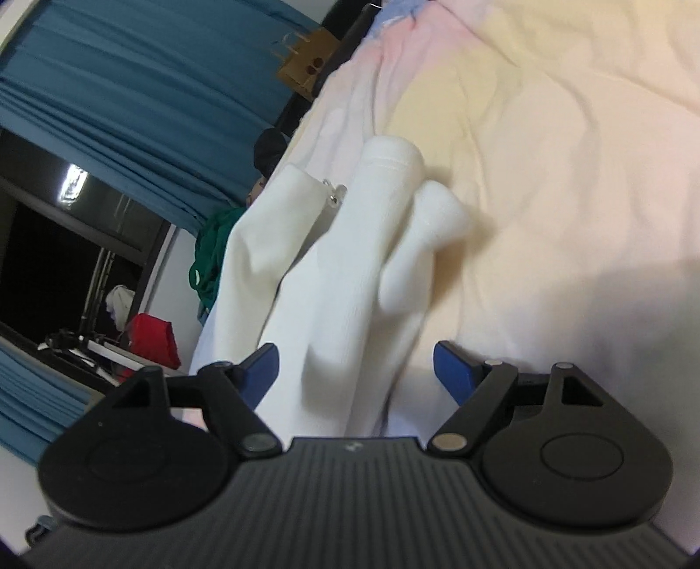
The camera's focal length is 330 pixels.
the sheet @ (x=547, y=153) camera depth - 0.14 m
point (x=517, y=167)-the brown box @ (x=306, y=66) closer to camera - point (x=517, y=167)
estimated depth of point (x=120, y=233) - 1.51 m
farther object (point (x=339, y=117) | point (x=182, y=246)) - point (x=182, y=246)
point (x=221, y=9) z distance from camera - 1.35 m
